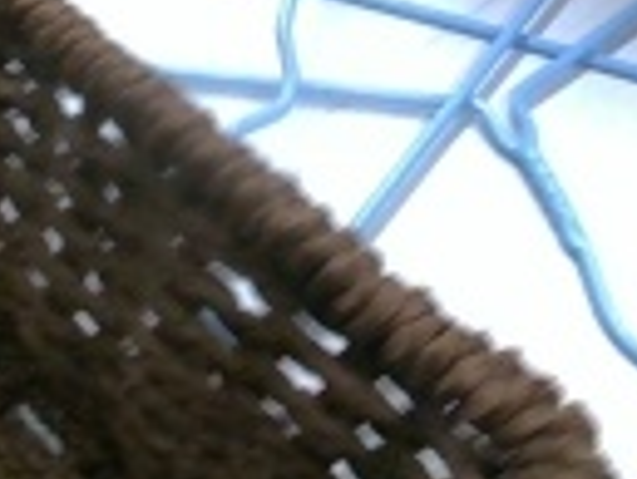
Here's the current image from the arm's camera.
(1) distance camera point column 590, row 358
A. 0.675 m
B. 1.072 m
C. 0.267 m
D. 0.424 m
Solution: C
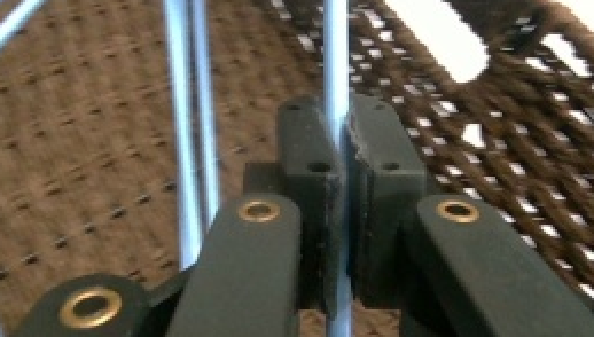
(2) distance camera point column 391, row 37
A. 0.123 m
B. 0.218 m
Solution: B
